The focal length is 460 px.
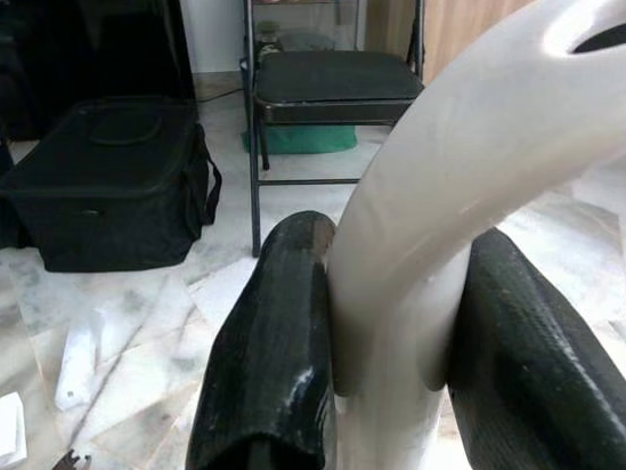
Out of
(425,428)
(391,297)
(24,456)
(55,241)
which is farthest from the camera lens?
(55,241)

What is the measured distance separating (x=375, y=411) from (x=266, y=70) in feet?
3.35

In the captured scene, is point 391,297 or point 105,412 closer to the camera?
point 391,297

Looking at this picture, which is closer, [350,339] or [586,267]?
[350,339]

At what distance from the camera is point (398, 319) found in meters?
0.06

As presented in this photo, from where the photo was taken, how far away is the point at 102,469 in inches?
29.42

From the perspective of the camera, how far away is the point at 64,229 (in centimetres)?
98.5

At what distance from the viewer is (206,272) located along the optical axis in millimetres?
1074

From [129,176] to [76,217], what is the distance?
0.442ft

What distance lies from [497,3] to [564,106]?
1483mm

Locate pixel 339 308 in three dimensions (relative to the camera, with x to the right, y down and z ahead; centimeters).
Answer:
(0.4, 1.1, 6.8)

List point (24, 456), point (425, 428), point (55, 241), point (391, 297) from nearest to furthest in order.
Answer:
1. point (391, 297)
2. point (425, 428)
3. point (24, 456)
4. point (55, 241)

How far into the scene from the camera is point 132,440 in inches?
30.79

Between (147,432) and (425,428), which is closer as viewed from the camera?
(425,428)

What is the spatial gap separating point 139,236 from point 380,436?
3.293 feet

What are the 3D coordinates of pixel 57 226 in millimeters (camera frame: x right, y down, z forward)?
(-535, -18, 978)

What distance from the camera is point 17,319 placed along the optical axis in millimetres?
969

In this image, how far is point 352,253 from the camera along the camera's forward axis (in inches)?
2.51

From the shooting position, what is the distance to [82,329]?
92.2 cm

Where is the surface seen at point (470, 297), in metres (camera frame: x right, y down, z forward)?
(0.022, 0.009, 0.063)

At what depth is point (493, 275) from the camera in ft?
0.21

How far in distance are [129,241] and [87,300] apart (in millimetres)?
156

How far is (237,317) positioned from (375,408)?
3.2cm
